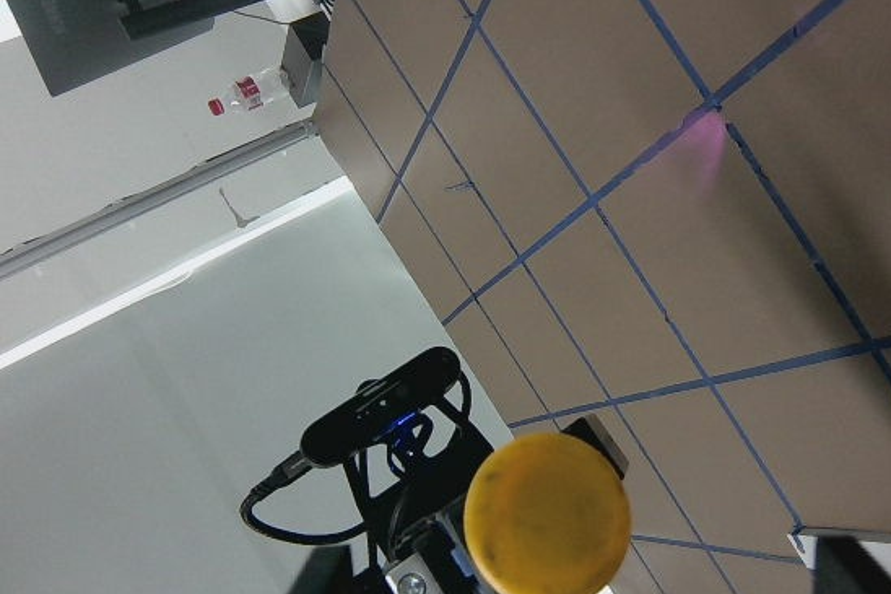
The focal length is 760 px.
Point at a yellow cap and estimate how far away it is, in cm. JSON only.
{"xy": [547, 524], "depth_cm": 18.7}
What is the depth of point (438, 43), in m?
0.946
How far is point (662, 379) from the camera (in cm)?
92.2
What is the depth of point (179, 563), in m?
2.122
